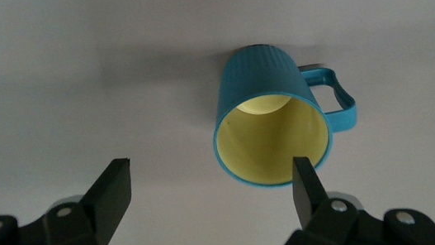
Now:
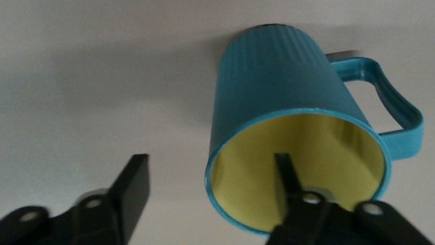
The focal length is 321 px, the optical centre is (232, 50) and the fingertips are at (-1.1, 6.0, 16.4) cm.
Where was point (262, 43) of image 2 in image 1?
[252, 57]
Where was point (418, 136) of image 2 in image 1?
[353, 114]
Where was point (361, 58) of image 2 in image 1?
[324, 68]
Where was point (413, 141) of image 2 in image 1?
[348, 117]
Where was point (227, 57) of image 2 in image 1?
[227, 69]
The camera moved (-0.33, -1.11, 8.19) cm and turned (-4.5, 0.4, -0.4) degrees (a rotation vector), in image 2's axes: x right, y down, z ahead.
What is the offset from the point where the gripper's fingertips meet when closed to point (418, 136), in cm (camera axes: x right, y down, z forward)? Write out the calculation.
Same point in image 1: (353, 114)
Lens distortion: small
Corrected for the turn = (353, 114) rotated by (4.5, -0.4, 0.4) degrees = (349, 89)
Shift in x = 349 - 418 = -69 px
Pixels from centre = 349 - 232 = 117 px
Depth = (focal length * move right - pixels from centre * move ahead) / shift = (321 * (-0.33) - 117 * 8.19) / (-69) = (-105.93 - 958.23) / (-69) = -1064.16 / (-69) = 15.4 cm
Right of the camera = (x - centre x) * depth / focal length = (418 - 232) * 15.4 / 321 = 8.9 cm
Down from the camera = (y - centre y) * depth / focal length = (136 - 50) * 15.4 / 321 = 4.1 cm
From the fingertips = (right, down, depth) - fingertips = (8.9, 4.1, 15.4) - (-1.1, 6.0, 16.4) = (10.0, -1.9, -1.0) cm
Between the fingers? no
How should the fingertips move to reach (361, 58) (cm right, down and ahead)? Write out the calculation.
Same point in image 1: (324, 68)
Lens distortion: small
Corrected for the turn = (324, 68) rotated by (4.5, -0.4, 0.4) degrees = (321, 43)
Shift in x = 321 - 361 = -40 px
Pixels from centre = 321 - 232 = 89 px
Depth = (focal length * move right - pixels from centre * move ahead) / shift = (321 * (-0.33) - 89 * 8.19) / (-40) = (-105.93 - 728.91) / (-40) = -834.84 / (-40) = 20.9 cm
Right of the camera = (x - centre x) * depth / focal length = (361 - 232) * 20.9 / 321 = 8.4 cm
Down from the camera = (y - centre y) * depth / focal length = (58 - 50) * 20.9 / 321 = 0.5 cm
From the fingertips = (right, down, depth) - fingertips = (8.4, 0.5, 20.9) - (-1.1, 6.0, 16.4) = (9.5, -5.5, 4.5) cm
Between the fingers? no
